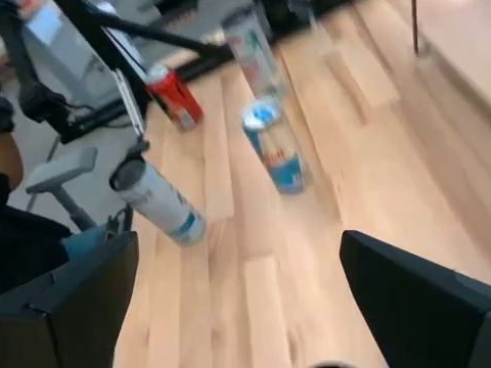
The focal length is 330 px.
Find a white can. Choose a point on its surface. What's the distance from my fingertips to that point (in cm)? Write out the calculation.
Where the fingertips would meet: pixel (244, 243), depth ≈ 10.9 cm
White can: pixel (240, 25), depth ≈ 49.5 cm
Ahead = object depth - fingertip depth = 49.5 - 10.9 = 38.6 cm
Right of the fingertips ≈ 3.3 cm
Down from the fingertips ≈ -26.2 cm
Distance = √(ahead² + right² + down²) = √(38.6² + 3.3² + (-26.2)²) = 46.8 cm
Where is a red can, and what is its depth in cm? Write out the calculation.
Position in the image: (166, 85)
Edges: (153, 67), (194, 125)
Size in the image = √((194 - 153)² + (125 - 67)²) = 71 px
Physical size ≈ 12.8 cm
Depth = focal length × physical size / size in the image = 330 × 12.8 / 71 = 59.5 cm
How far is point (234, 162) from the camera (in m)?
0.546
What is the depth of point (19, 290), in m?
0.066
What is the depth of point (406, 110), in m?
0.453
